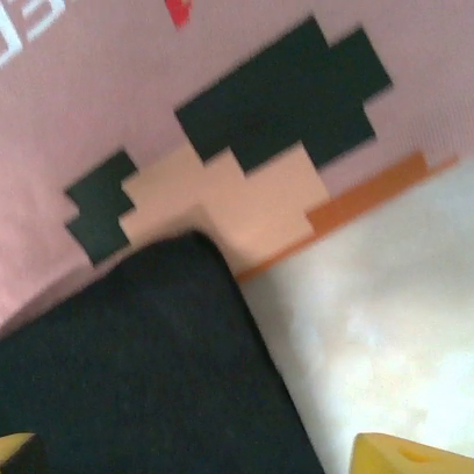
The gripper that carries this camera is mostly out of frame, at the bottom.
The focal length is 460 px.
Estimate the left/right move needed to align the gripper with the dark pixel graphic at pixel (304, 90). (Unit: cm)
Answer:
My estimate is 2.2 cm right.
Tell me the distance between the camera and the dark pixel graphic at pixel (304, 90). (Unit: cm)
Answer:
Looks like 9.5 cm.
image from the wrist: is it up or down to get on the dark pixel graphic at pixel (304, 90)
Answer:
Up.
